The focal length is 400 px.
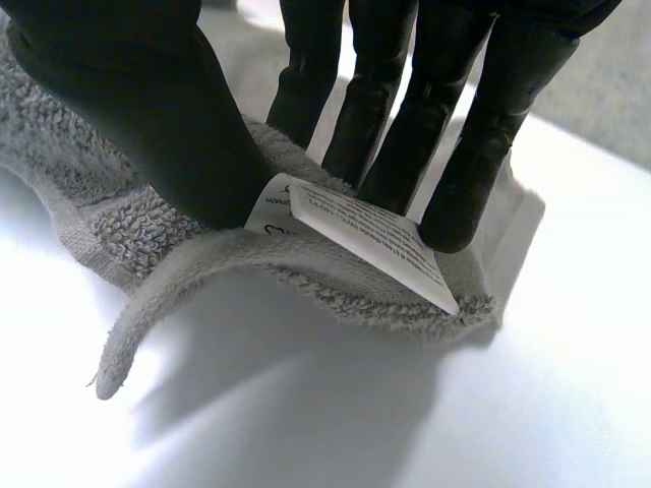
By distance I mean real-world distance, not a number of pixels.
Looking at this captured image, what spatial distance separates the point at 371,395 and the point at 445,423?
0.165 feet

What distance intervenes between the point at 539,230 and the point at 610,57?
0.284 m

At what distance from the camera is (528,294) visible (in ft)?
1.105

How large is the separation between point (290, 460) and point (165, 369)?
91 mm

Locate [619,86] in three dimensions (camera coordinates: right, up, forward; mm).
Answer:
(377, 195, 502)

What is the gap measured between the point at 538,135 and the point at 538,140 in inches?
0.60

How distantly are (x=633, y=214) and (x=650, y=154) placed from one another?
0.137 meters

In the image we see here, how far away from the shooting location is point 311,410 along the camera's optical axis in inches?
9.52

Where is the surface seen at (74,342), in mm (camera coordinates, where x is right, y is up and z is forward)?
(-151, -62, 242)

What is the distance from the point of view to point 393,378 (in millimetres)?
266

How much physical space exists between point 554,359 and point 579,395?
0.028 metres

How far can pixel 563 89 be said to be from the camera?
539mm

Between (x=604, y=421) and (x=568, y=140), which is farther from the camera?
(x=568, y=140)

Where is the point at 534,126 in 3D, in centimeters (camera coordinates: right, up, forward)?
(28.6, 15.4, 53.5)

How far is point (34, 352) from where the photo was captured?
0.237m

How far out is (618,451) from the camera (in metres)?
0.259

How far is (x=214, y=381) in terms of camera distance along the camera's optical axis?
243 mm

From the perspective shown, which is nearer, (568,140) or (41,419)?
(41,419)

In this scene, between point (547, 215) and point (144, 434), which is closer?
point (144, 434)

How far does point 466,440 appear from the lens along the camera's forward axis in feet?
0.823

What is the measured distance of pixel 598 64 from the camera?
506 millimetres
